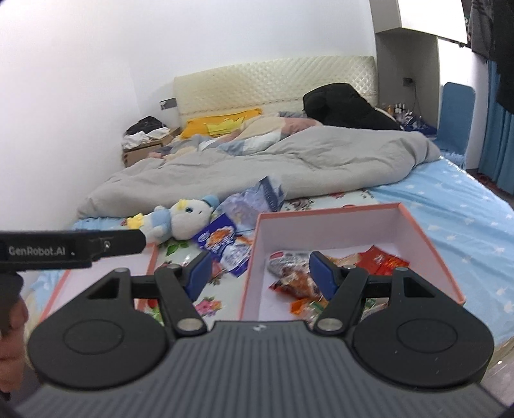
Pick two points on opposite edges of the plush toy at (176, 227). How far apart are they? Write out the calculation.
Real size ≈ 9.7 cm
Opposite edges: (171, 207), (180, 240)
Size in the image = √((180 − 171)² + (240 − 207)²) = 34 px
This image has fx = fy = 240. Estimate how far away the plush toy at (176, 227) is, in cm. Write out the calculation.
Distance from the camera = focal length × real size ÷ size in the image = 240 × 9.7 ÷ 34 = 68.5 cm
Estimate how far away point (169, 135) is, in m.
1.876
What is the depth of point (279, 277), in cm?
48.7
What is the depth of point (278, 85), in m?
1.856
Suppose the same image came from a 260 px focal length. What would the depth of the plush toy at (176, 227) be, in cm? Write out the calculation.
Distance from the camera = focal length × real size ÷ size in the image = 260 × 9.7 ÷ 34 = 74.2 cm
